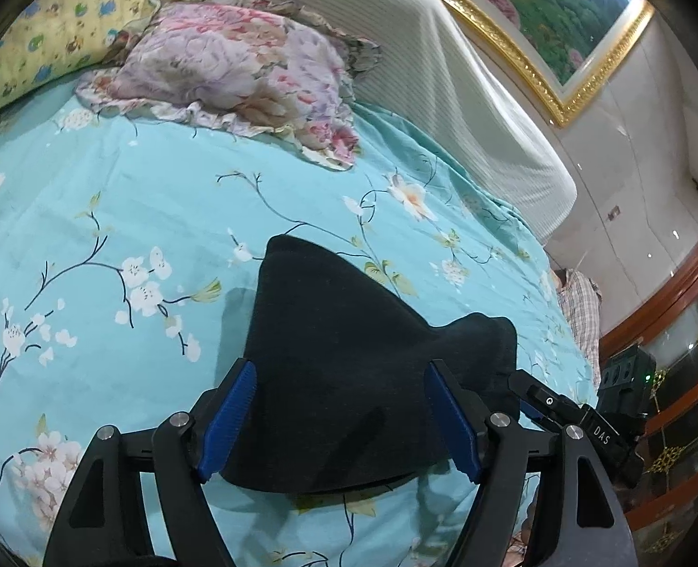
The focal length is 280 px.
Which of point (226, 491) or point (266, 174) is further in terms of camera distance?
point (266, 174)

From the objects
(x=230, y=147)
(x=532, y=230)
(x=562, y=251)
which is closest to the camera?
(x=230, y=147)

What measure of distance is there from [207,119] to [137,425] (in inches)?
14.16

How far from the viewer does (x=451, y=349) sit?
0.20m

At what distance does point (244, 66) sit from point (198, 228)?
0.877 feet

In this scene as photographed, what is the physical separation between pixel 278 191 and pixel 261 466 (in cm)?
28.0

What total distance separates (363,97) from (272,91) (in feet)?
0.74

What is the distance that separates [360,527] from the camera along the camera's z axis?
14.8 cm

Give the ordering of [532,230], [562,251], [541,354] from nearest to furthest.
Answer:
[541,354]
[532,230]
[562,251]

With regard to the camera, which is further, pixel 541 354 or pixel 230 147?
pixel 541 354

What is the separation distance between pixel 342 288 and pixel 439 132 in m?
0.54

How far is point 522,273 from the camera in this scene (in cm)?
58.8

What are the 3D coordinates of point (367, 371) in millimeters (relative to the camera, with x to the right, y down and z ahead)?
(11, 53, 166)

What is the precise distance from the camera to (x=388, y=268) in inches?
13.57

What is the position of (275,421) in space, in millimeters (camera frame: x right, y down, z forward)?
(-38, 72, 132)

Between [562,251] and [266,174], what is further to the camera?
[562,251]

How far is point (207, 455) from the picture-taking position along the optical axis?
2.35 inches

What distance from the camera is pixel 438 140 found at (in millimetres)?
564

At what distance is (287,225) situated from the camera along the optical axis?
0.29 m

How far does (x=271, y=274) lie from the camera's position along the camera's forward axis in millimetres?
170

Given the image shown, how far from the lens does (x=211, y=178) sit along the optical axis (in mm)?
262

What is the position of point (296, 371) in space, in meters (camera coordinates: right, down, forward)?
(-0.028, 0.048, 0.146)

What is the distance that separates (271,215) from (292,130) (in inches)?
6.46
